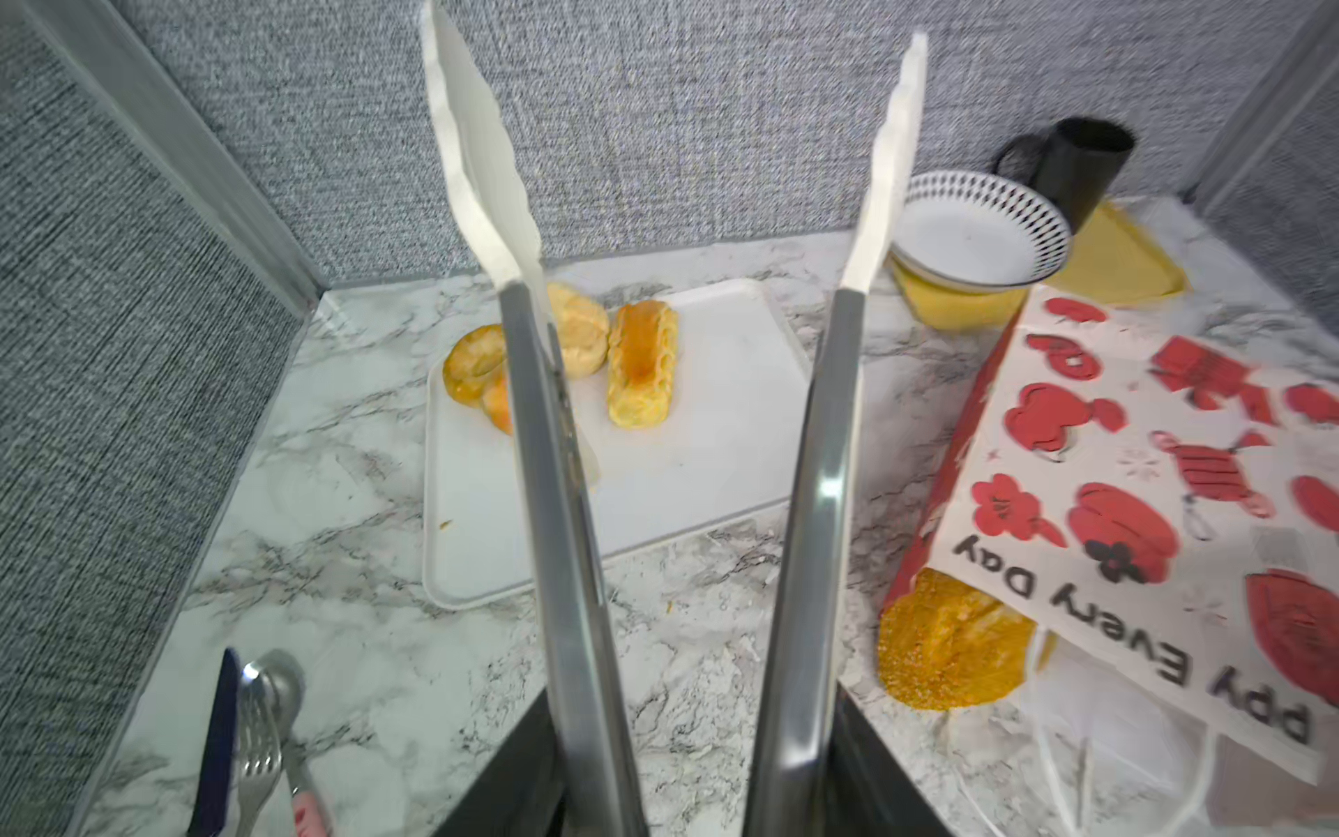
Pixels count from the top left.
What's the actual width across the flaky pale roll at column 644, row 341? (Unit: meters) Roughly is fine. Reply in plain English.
The span of the flaky pale roll at column 644, row 341 from edge to edge is 0.06 m.
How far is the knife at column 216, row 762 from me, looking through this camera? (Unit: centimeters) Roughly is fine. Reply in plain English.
The camera sees the knife at column 216, row 762 at a depth of 31 cm.
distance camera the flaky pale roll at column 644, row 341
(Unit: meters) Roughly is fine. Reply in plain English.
The z-distance from the camera to the flaky pale roll at column 644, row 341 is 0.44 m.
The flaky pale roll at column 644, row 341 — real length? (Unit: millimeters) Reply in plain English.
At its longest, the flaky pale roll at column 644, row 341 measures roughly 122 mm.
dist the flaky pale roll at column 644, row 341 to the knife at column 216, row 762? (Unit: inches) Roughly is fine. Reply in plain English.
Measured in 3D, the distance from the flaky pale roll at column 644, row 341 to the knife at column 216, row 762 is 16 in.
